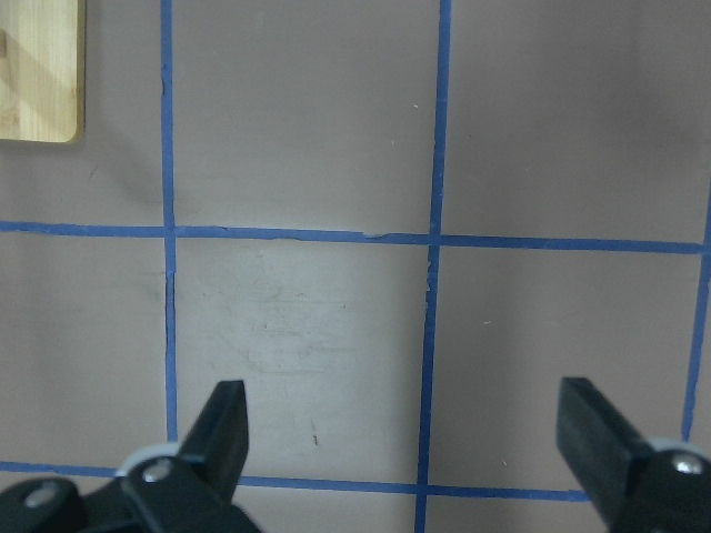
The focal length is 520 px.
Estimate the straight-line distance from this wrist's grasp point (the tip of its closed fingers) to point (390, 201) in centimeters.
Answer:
30.9

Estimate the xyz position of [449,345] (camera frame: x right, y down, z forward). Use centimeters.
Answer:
(7.6, 7.3, 46.7)

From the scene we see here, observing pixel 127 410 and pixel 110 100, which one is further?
pixel 127 410

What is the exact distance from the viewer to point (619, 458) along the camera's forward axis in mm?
109

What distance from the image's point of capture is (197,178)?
456 mm

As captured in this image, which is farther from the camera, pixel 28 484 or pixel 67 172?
pixel 67 172

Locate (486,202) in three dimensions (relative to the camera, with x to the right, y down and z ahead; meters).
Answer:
(0.105, -0.054, 0.451)

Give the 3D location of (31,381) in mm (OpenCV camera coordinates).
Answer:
(-312, 109, 485)

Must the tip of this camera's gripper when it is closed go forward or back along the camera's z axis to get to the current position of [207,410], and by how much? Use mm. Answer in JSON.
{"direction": "back", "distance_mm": 33}

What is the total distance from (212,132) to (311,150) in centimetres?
8.7

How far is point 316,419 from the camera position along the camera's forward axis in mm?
480

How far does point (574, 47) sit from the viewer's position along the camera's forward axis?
432mm

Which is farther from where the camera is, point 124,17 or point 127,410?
point 127,410

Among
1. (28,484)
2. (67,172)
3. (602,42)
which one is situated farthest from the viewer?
(67,172)

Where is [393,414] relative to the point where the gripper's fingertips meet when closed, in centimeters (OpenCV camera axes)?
(1.5, 9.9, 31.8)

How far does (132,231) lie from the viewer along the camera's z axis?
18.27 inches

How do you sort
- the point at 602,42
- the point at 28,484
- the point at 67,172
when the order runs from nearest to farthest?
the point at 28,484 → the point at 602,42 → the point at 67,172

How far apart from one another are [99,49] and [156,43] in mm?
50

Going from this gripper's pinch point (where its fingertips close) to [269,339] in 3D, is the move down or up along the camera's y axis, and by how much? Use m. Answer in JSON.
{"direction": "down", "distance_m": 0.029}

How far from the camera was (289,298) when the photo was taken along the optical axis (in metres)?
0.467

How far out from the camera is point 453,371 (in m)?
0.470

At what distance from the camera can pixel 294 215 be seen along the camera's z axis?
458 millimetres

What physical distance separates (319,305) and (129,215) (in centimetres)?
18.7

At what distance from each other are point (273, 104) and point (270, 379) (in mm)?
245

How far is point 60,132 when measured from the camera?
0.447 metres

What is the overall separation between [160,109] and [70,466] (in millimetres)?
347

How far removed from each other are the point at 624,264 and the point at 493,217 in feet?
0.402
